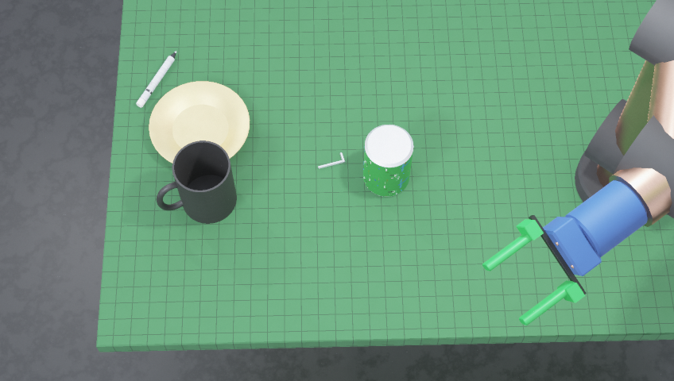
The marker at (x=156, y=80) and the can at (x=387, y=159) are 0.44 m apart.
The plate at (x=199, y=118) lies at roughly 1.77 m from the camera.
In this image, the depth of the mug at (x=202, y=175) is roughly 1.72 m.
